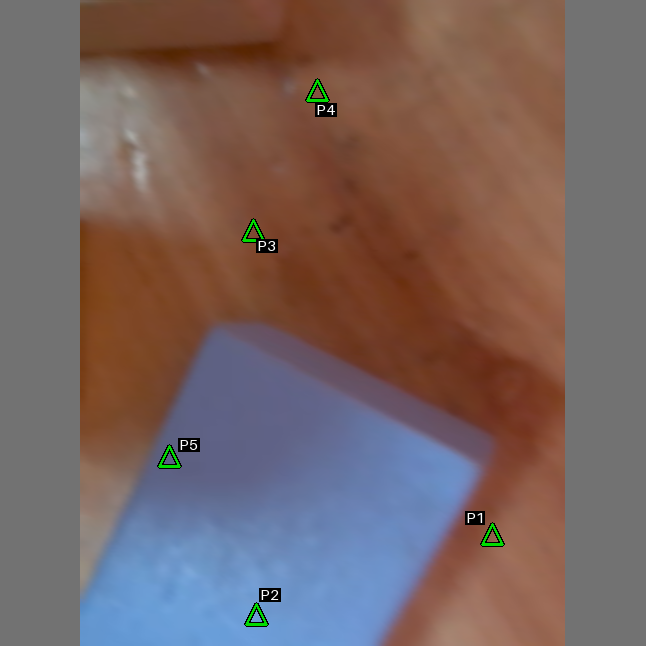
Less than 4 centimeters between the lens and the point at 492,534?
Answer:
Nope
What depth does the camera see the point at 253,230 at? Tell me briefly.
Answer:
I'd say 7.7 centimeters.
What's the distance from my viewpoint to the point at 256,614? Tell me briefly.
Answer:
I'd estimate 6.3 centimeters.
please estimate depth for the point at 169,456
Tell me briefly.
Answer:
6.4 centimeters or so.
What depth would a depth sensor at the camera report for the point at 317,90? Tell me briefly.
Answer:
It's roughly 7.5 centimeters from the lens.
